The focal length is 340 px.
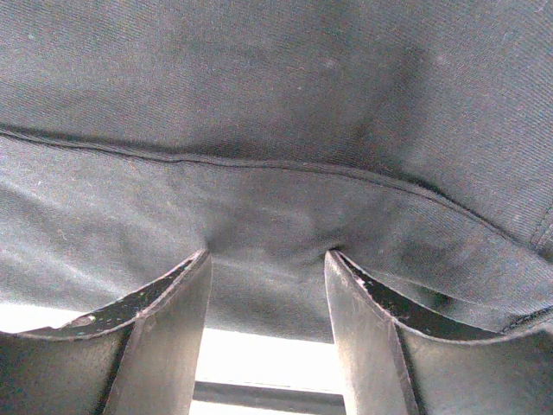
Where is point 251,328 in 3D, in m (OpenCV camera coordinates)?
(-0.014, 0.066, 0.191)

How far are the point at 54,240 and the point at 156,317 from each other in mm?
112

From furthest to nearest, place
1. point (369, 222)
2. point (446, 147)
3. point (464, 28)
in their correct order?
point (369, 222) → point (446, 147) → point (464, 28)

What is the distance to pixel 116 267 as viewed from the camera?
165 millimetres

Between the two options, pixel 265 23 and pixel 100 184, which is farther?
pixel 100 184

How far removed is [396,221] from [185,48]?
0.097 metres

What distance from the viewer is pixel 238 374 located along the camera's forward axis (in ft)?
0.788

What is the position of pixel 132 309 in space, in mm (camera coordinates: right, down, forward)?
(-35, 24, 83)

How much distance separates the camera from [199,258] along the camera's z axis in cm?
12.9

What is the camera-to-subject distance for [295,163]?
122 millimetres

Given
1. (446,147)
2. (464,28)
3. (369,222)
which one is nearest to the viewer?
(464,28)

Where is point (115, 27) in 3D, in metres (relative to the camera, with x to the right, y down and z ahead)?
(-0.051, -0.058, 0.105)

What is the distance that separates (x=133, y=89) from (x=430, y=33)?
96 mm

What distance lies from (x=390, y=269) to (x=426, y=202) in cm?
3.8

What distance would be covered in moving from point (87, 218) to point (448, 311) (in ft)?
0.569

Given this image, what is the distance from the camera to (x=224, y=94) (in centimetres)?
11.3

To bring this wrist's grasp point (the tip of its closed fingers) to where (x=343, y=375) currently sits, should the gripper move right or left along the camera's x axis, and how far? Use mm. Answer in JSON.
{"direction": "right", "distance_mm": 26}

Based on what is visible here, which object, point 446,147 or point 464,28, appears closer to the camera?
point 464,28

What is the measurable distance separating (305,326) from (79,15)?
16.6cm

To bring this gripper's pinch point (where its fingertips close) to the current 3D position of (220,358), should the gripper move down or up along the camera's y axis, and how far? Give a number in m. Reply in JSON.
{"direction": "down", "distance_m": 0.080}

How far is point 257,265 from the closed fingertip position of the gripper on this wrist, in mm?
10

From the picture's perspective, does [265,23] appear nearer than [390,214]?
Yes

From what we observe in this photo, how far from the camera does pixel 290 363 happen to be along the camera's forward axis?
0.218 meters

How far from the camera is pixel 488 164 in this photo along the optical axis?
0.113 meters

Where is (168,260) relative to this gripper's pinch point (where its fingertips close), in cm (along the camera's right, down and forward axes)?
(-4.8, 0.4, 1.2)

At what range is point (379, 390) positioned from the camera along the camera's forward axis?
0.251ft

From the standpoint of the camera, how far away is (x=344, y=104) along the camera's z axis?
4.30 inches
